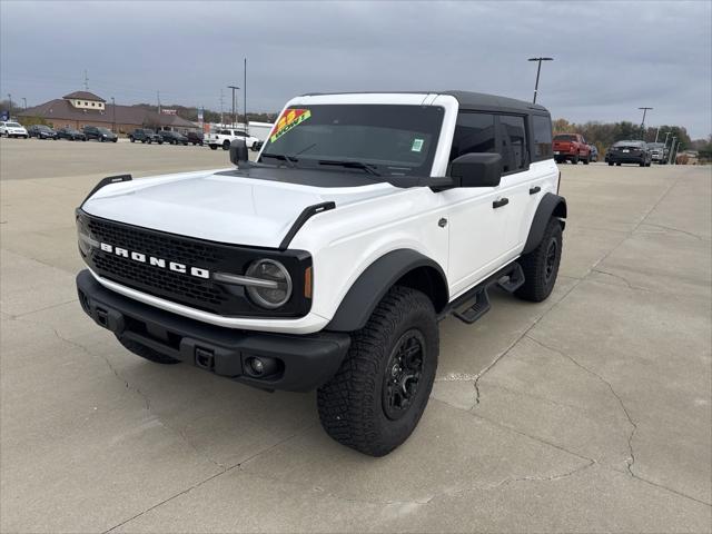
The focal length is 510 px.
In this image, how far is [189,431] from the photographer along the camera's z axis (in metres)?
2.86

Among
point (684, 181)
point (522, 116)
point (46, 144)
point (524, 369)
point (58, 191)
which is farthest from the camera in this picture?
point (46, 144)

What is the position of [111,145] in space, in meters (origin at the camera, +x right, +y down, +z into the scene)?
(-18.81, -9.38, 39.47)

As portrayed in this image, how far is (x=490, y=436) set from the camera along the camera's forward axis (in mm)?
2875

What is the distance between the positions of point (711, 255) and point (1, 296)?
925 centimetres

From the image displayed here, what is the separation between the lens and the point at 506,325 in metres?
4.56

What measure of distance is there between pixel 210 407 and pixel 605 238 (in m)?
7.68

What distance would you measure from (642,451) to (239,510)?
2.15m

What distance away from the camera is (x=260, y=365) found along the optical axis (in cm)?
215

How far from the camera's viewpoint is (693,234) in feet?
31.1

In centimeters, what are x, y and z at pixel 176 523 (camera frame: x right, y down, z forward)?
(-77, 110, 220)

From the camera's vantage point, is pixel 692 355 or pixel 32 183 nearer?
pixel 692 355

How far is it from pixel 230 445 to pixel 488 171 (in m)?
2.00

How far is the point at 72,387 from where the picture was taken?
328 centimetres

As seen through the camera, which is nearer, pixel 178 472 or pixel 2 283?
pixel 178 472

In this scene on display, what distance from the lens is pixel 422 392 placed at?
2865 mm

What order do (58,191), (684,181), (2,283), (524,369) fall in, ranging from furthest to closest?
(684,181) → (58,191) → (2,283) → (524,369)

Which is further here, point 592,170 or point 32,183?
point 592,170

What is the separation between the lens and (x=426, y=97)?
3.40 m

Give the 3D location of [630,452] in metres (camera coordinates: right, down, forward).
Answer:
(1.49, 1.01, 2.79)

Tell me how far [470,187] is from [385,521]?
6.05ft

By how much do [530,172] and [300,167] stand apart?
2107 millimetres

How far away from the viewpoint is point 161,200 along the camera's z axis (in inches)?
98.4
